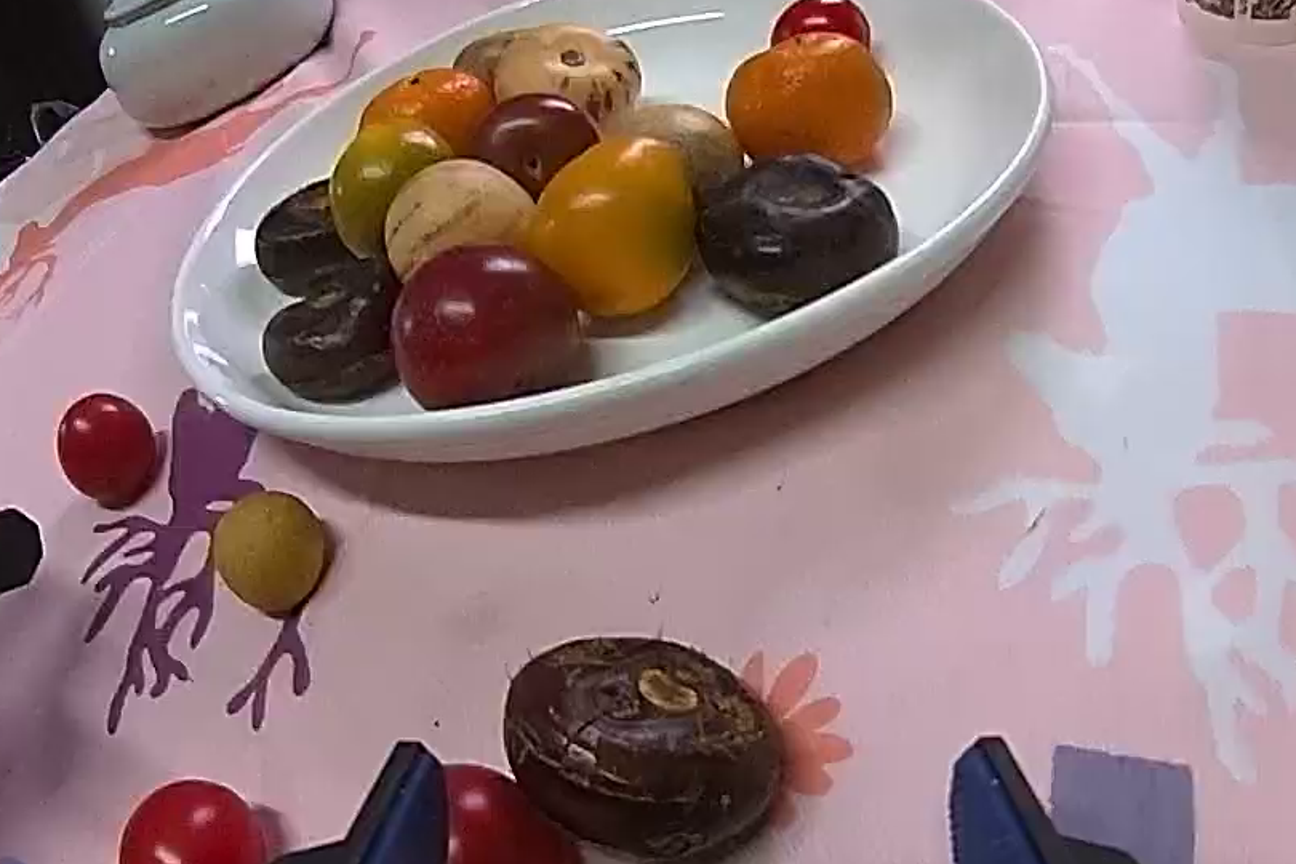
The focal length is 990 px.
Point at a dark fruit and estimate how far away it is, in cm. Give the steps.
Pixel: (642, 746)
Endpoints: (508, 695), (774, 796)
Span in the image = √((774 - 508)² + (796 - 695)²) = 285 px
Real span ≈ 4.3 cm
Depth = focal length · real span / span in the image = 990 · 4.3 / 285 = 14.9 cm
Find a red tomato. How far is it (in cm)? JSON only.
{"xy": [189, 839], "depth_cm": 15.0}
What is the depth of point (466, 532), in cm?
20.9
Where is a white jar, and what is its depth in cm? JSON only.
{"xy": [216, 16], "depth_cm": 41.7}
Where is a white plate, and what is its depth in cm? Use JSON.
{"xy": [972, 80], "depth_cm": 25.9}
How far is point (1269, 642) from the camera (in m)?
0.148
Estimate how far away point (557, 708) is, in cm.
14.3
